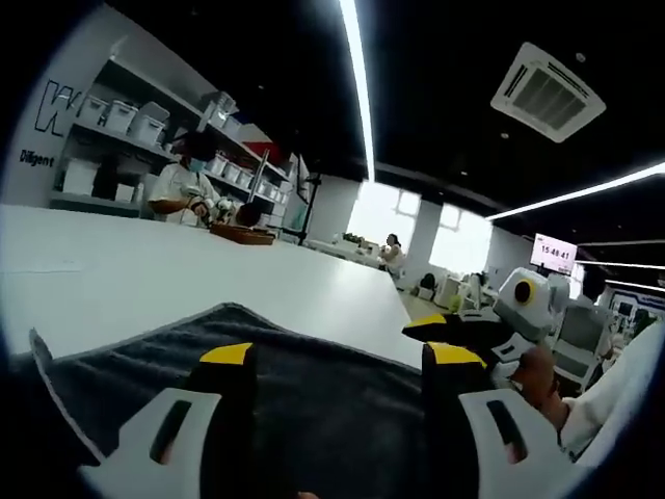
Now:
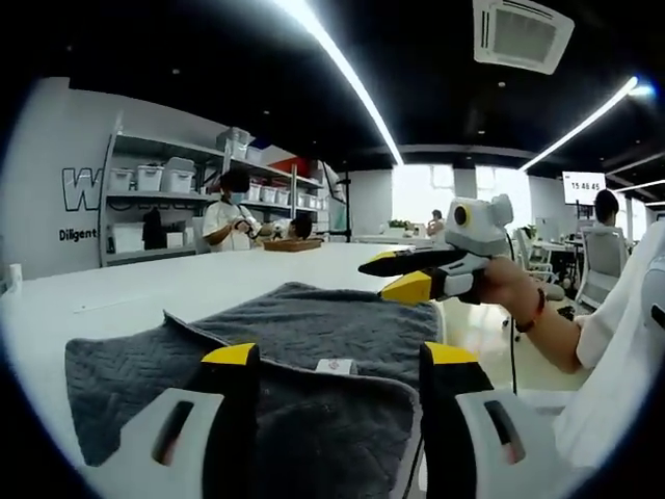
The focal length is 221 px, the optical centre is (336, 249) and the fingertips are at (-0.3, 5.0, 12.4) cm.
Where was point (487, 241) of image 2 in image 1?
[541, 327]
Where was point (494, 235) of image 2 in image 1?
[547, 320]
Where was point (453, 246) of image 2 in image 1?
[500, 319]
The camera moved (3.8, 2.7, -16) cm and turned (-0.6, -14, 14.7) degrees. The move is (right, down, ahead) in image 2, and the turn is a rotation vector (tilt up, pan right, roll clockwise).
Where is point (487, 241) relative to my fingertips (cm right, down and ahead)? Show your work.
In image 1: (541, 327)
Lens distortion: too large to triangulate
Depth by eye ~ 20.5 cm
Right of the camera ~ 17.1 cm
Down from the camera ~ -0.8 cm
From the fingertips = (right, down, depth) - fingertips = (17.1, -0.8, 20.5) - (-0.3, 5.0, 12.4) = (17.4, -5.8, 8.1) cm
If I closed now, would that point be between the fingertips? no
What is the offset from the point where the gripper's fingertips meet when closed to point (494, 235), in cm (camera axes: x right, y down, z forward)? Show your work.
In image 1: (547, 320)
Lens distortion: too large to triangulate
Depth by eye ~ 20.6 cm
Right of the camera ~ 18.2 cm
Down from the camera ~ -1.6 cm
From the fingertips = (right, down, depth) - fingertips = (18.2, -1.6, 20.6) - (-0.3, 5.0, 12.4) = (18.5, -6.6, 8.2) cm
If I closed now, would that point be between the fingertips? no
